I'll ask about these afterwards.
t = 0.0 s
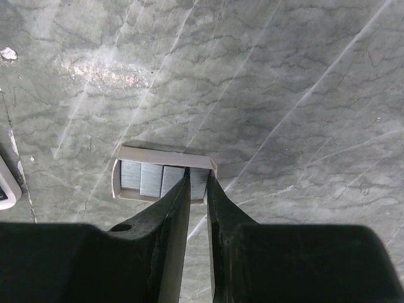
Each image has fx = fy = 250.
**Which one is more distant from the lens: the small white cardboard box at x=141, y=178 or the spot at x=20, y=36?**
The small white cardboard box at x=141, y=178, by depth.

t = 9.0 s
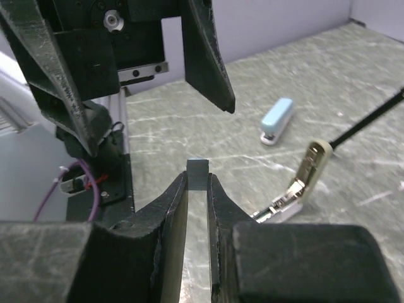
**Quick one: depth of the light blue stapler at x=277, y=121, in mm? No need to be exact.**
It's 448mm away.

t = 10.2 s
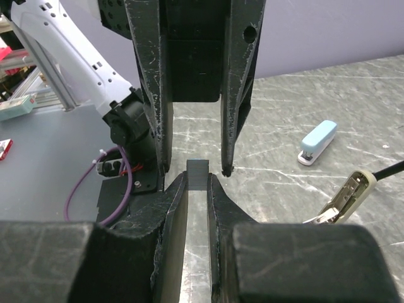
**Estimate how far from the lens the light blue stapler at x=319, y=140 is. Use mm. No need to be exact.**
441mm, roughly.

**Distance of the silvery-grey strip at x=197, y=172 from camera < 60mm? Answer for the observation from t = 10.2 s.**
no

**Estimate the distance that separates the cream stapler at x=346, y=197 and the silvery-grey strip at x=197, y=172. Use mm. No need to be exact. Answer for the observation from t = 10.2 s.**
267mm or so.

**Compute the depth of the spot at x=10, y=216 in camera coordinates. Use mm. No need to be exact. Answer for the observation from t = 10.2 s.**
475mm, roughly.

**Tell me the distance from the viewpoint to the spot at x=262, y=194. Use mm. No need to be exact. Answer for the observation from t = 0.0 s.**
It's roughly 174mm from the lens.

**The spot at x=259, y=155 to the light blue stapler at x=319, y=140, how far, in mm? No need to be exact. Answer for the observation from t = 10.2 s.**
About 115mm.

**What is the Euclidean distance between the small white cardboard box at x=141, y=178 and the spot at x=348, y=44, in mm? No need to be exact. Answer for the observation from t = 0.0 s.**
I get 134mm.

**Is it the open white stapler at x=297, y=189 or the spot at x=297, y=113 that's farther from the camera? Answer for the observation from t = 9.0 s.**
That would be the spot at x=297, y=113.

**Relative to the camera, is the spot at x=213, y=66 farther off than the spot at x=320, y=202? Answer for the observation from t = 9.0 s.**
no

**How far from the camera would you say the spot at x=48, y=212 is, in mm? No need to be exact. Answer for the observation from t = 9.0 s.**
The depth is 463mm.

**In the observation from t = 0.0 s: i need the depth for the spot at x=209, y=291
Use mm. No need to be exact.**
Around 239mm.

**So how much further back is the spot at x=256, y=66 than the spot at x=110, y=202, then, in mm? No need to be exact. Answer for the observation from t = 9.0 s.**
It's 225mm farther away.

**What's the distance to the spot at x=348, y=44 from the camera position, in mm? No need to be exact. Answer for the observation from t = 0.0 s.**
About 123mm.

